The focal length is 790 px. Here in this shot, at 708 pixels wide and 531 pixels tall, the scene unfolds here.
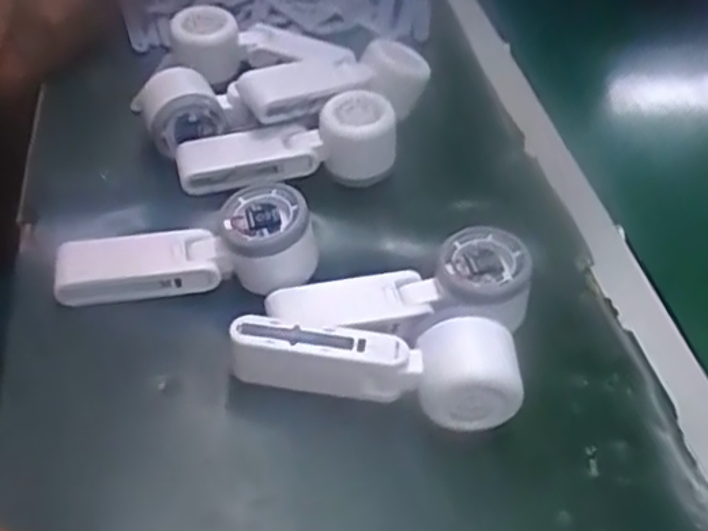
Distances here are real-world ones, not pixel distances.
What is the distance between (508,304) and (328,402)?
0.13 m

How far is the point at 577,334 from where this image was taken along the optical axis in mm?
529

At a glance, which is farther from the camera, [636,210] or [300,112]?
[636,210]

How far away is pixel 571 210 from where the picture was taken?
24.30 inches

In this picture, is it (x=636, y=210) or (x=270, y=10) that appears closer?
(x=270, y=10)

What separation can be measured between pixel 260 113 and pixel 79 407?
233 millimetres

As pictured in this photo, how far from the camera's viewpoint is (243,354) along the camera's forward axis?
17.91 inches

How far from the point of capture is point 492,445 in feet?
1.51

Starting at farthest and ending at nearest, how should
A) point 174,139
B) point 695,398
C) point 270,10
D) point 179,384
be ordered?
point 270,10 > point 174,139 > point 695,398 > point 179,384

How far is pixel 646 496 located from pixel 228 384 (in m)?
0.24

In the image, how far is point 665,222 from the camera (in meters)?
0.95

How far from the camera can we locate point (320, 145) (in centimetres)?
57.8

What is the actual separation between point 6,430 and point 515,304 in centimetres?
31.1

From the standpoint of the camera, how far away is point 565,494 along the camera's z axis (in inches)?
17.60

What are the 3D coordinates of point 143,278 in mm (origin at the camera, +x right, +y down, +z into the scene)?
(-130, 8, 482)

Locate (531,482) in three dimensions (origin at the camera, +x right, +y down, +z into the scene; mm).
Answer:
(99, 121, 449)

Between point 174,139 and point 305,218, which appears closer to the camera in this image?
point 305,218

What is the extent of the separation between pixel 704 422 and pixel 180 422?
0.31 m

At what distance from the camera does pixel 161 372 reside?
1.499 ft

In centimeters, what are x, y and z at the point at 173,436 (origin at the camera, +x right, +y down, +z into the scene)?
(-10.0, 9.5, 43.5)

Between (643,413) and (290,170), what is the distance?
28.3cm

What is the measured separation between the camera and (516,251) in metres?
0.50

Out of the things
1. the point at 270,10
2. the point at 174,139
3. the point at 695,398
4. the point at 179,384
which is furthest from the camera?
the point at 270,10
